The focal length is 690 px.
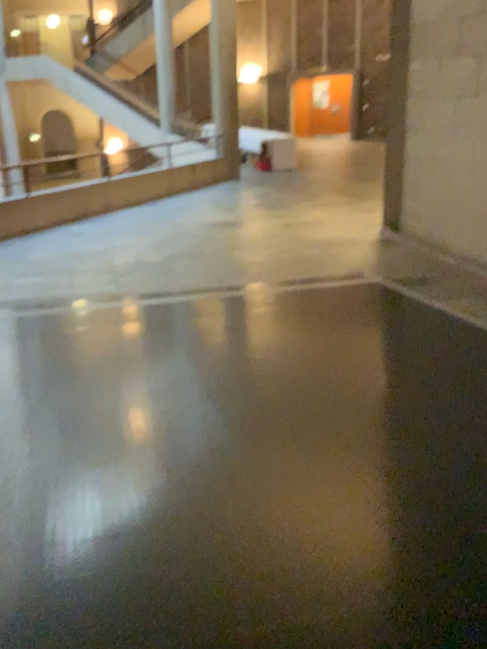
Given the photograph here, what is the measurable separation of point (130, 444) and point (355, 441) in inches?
41.5

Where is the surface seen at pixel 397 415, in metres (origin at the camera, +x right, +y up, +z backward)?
(0.76, -0.45, -3.45)

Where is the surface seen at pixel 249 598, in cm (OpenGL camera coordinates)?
(2, -85, -219)

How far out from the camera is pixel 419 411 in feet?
11.4

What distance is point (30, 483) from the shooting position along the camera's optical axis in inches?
116

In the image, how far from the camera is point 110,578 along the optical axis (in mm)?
2305

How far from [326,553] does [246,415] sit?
48.2 inches

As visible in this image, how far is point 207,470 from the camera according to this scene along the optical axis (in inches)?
119

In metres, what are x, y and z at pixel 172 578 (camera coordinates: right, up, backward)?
(-0.23, -0.84, -2.30)

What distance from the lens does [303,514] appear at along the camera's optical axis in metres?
2.64

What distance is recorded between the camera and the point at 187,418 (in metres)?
3.55

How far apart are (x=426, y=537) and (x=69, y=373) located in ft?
8.19

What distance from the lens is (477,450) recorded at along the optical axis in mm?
3059

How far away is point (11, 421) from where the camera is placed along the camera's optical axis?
11.8 feet

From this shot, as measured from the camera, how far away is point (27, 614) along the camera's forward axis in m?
2.15
